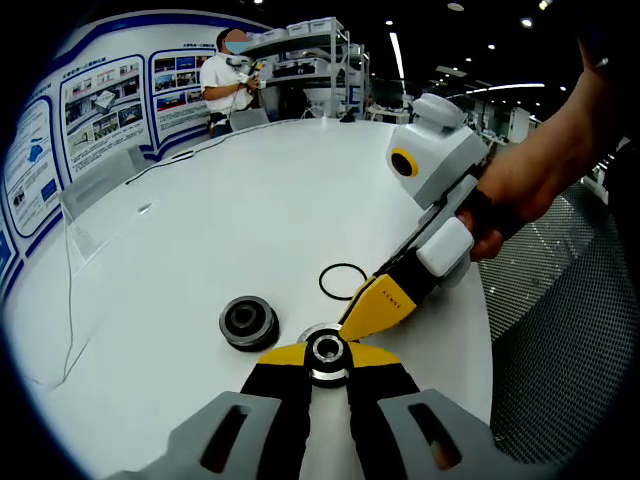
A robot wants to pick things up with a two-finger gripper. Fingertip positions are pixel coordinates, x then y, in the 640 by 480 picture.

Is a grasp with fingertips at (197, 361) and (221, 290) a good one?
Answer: No

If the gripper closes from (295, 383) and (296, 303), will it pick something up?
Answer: No

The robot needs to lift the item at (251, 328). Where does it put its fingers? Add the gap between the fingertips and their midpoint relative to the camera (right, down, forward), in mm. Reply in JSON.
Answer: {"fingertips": [[215, 347], [287, 306]], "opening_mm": 67, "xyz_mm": [-56, 62, 146]}

